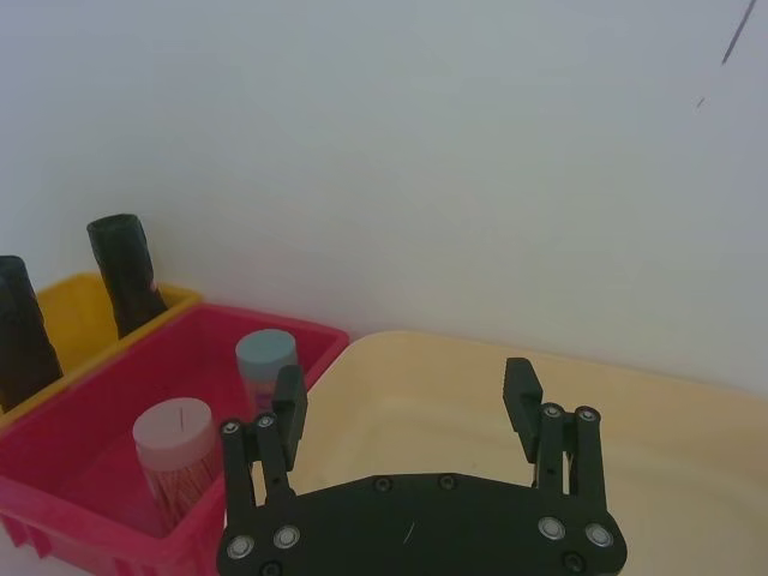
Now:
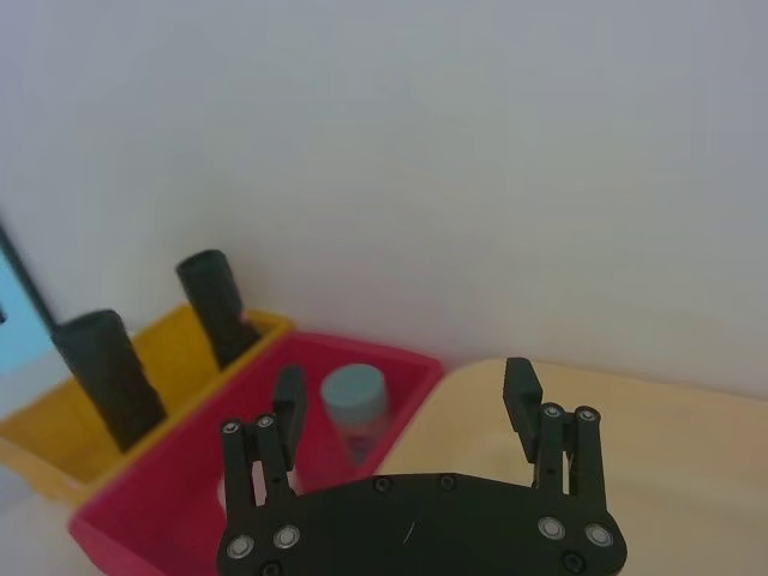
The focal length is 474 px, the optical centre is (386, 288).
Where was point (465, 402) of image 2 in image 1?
[366, 368]
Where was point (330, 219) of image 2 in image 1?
[254, 195]
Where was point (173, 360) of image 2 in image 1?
[62, 329]
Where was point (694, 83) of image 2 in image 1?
[561, 114]
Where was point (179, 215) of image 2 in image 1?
[88, 178]
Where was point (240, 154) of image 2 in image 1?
[168, 124]
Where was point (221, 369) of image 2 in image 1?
[123, 335]
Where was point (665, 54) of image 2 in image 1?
[543, 89]
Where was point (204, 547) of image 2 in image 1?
[100, 501]
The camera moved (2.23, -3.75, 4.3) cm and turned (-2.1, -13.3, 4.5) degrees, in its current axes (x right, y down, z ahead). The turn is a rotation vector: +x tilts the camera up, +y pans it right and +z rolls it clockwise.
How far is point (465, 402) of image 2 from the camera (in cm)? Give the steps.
Same point in image 1: (366, 368)
Lens distortion: small
Without the rotation = (366, 368) rotated by (2.1, 13.3, -4.5) degrees = (483, 348)
Shift in y = 348 - 402 = -54 px
Pixels from centre = 348 - 288 = 60 px
Depth = (focal length * move down - pixels from centre * move ahead) / shift = (474 * (-3.75) - 60 * 4.3) / (-54) = (-1777.5 - 258) / (-54) = -2035.5 / (-54) = 37.7 cm
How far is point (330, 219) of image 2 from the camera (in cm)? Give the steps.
Same point in image 1: (254, 195)
Lens distortion: small
Without the rotation = (254, 195) rotated by (2.1, 13.3, -4.5) degrees = (359, 187)
Shift in y = 187 - 219 = -32 px
Pixels from centre = 187 - 288 = -101 px
Depth = (focal length * move down - pixels from centre * move ahead) / shift = (474 * (-3.75) - (-101) * 4.3) / (-32) = (-1777.5 - (-434.3)) / (-32) = -1343.2 / (-32) = 42.0 cm
